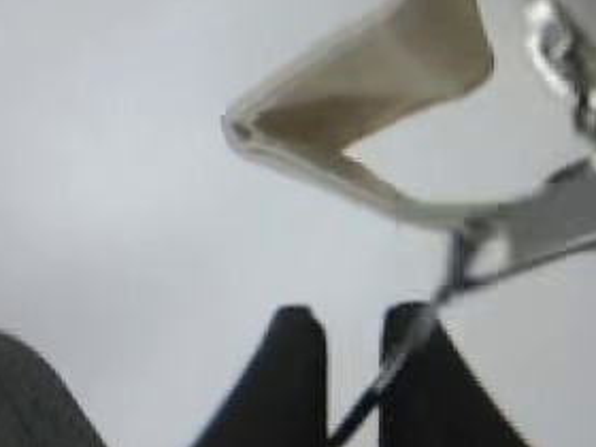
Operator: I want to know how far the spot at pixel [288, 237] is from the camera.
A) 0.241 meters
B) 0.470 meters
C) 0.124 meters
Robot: A) 0.241 meters
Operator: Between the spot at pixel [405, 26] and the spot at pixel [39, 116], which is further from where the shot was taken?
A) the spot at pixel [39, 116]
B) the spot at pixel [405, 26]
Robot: A) the spot at pixel [39, 116]
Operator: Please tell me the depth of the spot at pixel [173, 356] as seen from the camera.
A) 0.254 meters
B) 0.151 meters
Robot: A) 0.254 meters
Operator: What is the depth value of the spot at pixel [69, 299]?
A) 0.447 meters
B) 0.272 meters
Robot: B) 0.272 meters
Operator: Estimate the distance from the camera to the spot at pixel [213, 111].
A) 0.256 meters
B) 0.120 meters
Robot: A) 0.256 meters
